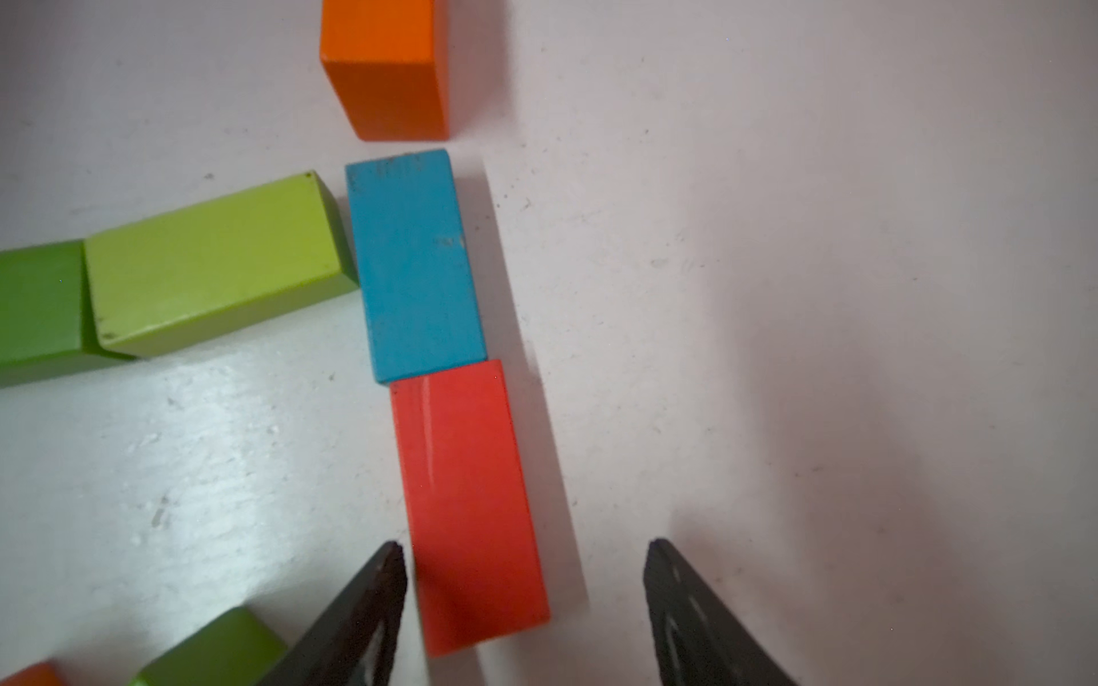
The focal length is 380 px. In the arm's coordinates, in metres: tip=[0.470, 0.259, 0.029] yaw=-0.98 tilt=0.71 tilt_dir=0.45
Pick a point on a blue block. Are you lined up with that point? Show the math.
Blue block: pixel (416, 262)
Where the gripper would land if it went straight down: (533, 561)
Offset right in the picture ≈ -0.033 m
Offset up in the picture ≈ 0.071 m
Picture right, in the arm's axes = (cos(yaw), sin(yaw)) = (cos(-0.98), sin(-0.98)) = (0.557, -0.830)
Picture up, in the arm's axes = (-sin(yaw), cos(yaw)) = (0.830, 0.557)
Move = offset right * picture right + offset up * picture up = -0.033 * (0.557, -0.830) + 0.071 * (0.830, 0.557) = (0.041, 0.067) m
Goal = tip + move = (0.470, 0.259) + (0.041, 0.067) = (0.511, 0.326) m
Length of the move = sqrt(0.041^2 + 0.067^2) = 0.079 m
Lined up (within 0.02 m)? 0.079 >= 0.02, so no
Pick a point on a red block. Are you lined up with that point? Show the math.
Red block: pixel (469, 505)
Where the gripper would land if it went straight down: (533, 561)
Offset right in the picture ≈ -0.015 m
Offset up in the picture ≈ 0.013 m
Picture right, in the arm's axes = (cos(yaw), sin(yaw)) = (cos(-0.98), sin(-0.98)) = (0.557, -0.830)
Picture up, in the arm's axes = (-sin(yaw), cos(yaw)) = (0.830, 0.557)
Move = offset right * picture right + offset up * picture up = -0.015 * (0.557, -0.830) + 0.013 * (0.830, 0.557) = (0.002, 0.020) m
Goal = tip + move = (0.470, 0.259) + (0.002, 0.020) = (0.472, 0.279) m
Length of the move = sqrt(0.002^2 + 0.020^2) = 0.02010 m
Lined up (within 0.02 m)? 0.02010 >= 0.02, so no
